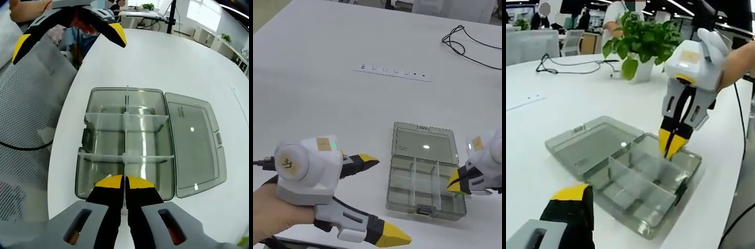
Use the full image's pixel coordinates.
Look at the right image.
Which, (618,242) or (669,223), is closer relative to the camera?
(618,242)

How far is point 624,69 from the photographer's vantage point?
0.670m

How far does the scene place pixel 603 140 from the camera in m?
0.324

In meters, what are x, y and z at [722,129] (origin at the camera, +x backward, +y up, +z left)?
(-0.445, -0.018, -0.265)

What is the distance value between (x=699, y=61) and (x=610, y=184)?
0.717 feet

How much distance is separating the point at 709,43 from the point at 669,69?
0.060 m

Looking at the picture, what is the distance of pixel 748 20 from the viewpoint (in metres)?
3.667

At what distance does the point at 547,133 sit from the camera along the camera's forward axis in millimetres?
353

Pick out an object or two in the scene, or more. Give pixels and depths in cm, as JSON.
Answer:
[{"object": "box", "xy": [626, 178], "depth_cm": 23.8}]

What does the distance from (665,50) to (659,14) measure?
5.524 meters

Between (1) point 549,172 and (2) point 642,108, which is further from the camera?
(2) point 642,108

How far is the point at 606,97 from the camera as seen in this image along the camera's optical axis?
0.557m

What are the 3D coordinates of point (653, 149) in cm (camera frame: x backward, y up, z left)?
(-31.7, -4.8, -4.2)

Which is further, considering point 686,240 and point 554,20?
point 554,20

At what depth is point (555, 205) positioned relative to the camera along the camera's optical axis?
79mm

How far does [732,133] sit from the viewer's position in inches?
16.97

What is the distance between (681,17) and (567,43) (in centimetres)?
411.7

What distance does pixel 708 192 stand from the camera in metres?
0.249
